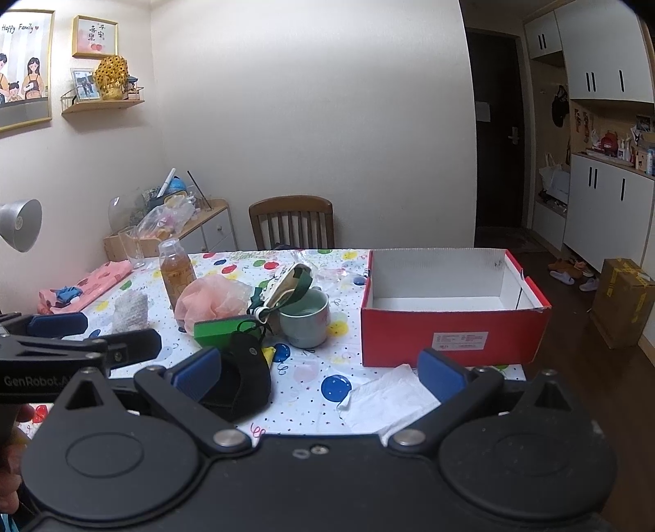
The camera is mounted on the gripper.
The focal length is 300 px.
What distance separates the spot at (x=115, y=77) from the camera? Approximately 0.86 m
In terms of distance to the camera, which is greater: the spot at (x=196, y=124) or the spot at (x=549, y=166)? The spot at (x=549, y=166)
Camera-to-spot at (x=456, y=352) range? Approximately 0.40 m
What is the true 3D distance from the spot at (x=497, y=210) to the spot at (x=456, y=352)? Approximately 2.97 m
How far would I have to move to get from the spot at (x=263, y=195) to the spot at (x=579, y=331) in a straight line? Approximately 2.00 m
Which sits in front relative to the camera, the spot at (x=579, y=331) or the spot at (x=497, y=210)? The spot at (x=579, y=331)
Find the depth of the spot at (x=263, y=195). Approximately 1.50 m
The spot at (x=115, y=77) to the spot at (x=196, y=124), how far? Approximately 0.55 m
